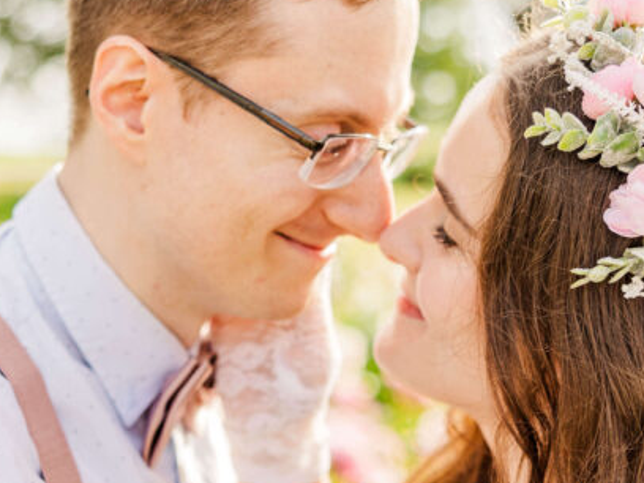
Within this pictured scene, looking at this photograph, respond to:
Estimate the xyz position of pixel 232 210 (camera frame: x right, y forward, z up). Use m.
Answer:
(-0.15, 2.07, 0.05)

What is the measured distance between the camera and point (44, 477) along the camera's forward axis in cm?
175

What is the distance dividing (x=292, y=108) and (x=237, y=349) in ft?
1.76

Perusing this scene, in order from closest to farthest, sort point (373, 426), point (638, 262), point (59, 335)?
point (638, 262), point (59, 335), point (373, 426)

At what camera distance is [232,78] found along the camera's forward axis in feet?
6.71

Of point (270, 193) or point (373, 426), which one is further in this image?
point (373, 426)

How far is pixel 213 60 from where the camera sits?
204 centimetres

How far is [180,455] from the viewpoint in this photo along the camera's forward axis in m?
2.15

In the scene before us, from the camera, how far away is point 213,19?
2041 mm

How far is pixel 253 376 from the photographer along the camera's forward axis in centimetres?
231

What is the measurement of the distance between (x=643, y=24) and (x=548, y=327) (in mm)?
498

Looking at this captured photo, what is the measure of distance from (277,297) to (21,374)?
55 cm

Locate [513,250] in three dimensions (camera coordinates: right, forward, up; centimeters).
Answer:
(28, 175, -1)

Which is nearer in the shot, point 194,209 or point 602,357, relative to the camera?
point 602,357

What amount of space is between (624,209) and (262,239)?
2.27ft

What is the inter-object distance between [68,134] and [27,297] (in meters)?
0.39

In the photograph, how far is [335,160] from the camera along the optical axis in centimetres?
208

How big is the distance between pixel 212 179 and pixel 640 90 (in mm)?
735

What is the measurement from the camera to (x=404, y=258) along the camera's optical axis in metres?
1.98

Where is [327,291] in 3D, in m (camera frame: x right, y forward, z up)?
(0.01, 2.46, -0.10)

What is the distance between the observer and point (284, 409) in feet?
7.50

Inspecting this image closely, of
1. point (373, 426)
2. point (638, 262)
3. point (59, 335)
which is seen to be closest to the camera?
point (638, 262)
